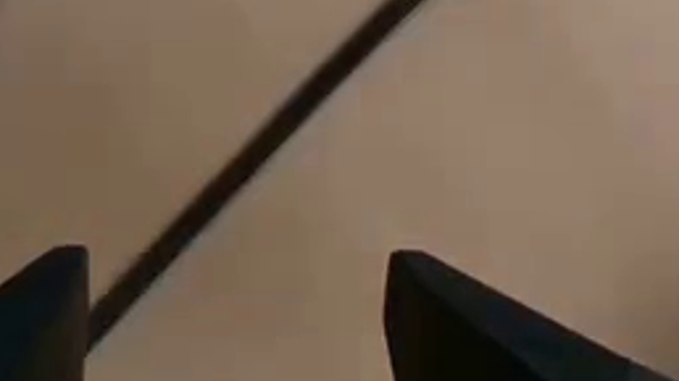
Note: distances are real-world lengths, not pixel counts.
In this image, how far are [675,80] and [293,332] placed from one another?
0.313 feet

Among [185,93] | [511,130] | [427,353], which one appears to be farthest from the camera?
[511,130]

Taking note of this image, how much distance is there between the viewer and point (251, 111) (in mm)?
162

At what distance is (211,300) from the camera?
0.161 meters

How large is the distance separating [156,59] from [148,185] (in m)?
0.024

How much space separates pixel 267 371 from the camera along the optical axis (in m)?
0.165

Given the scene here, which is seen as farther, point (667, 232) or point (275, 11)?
point (667, 232)

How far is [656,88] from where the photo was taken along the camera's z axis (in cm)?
19.0

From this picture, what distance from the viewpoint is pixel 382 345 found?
0.173 m

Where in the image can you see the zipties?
(288, 130)

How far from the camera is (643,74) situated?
18.9 centimetres

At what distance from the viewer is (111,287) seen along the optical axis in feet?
0.506

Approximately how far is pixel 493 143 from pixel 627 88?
32 mm

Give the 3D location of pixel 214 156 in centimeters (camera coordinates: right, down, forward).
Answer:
(-2.4, -0.6, 16.0)

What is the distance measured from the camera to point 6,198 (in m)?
0.147

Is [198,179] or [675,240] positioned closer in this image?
[198,179]

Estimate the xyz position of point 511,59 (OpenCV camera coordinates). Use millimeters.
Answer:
(33, -27, 179)

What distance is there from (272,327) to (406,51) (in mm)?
60
